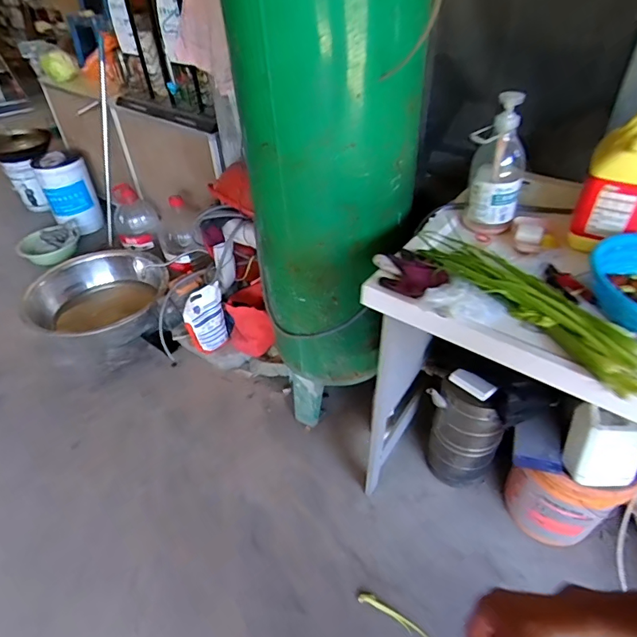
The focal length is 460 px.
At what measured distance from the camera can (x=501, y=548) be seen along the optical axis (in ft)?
4.501

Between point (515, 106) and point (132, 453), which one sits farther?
point (132, 453)

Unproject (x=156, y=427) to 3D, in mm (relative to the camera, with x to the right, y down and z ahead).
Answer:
(-624, 420, 1760)

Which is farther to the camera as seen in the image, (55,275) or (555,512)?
(55,275)

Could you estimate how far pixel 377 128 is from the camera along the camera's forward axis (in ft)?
3.455

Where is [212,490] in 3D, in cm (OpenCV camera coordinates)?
(-36.2, 58.4, 154.9)

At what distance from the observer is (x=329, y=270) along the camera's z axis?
1276mm

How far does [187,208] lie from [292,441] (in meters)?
1.293

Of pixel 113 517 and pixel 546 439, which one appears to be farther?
pixel 113 517

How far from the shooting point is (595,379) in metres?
0.749

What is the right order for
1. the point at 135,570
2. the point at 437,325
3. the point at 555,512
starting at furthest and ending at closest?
1. the point at 135,570
2. the point at 555,512
3. the point at 437,325

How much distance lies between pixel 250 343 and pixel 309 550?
2.660ft

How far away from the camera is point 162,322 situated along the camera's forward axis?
6.429 ft

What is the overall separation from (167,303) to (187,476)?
72.7 centimetres

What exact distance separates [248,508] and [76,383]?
99.8 cm

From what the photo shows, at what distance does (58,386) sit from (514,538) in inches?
72.40

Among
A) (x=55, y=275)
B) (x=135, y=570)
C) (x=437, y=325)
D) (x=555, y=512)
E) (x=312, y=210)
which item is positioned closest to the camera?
(x=437, y=325)

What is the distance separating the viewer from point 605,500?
45.93 inches

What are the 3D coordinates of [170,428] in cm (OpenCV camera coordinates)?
(-56.9, 42.1, 174.6)

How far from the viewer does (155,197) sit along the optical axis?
247.1 centimetres

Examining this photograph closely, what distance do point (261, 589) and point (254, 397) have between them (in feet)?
2.328

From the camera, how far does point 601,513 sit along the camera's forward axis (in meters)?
1.209

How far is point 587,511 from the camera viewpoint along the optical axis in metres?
1.209
